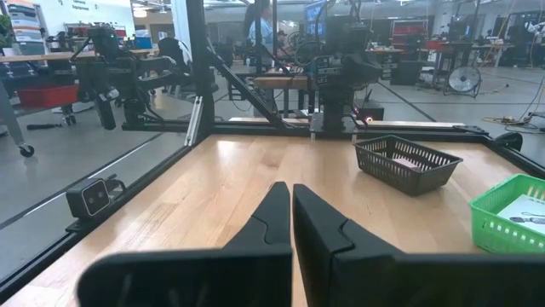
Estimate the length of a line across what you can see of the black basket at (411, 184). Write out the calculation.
Actual size: about 16.2 cm
Opposite edges: (356, 150), (447, 180)
Size in pixels = sqrt((447 - 356)^2 + (180 - 150)^2) = 96 px
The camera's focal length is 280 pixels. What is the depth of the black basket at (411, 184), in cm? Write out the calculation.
Distance = focal length * actual size / size in pixels = 280 * 16.2 / 96 = 47.2 cm
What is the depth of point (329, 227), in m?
0.072
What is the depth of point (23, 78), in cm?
306.9
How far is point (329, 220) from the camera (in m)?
0.075
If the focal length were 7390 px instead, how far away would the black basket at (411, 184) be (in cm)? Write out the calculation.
Distance = focal length * actual size / size in pixels = 7390 * 16.2 / 96 = 1247.1 cm
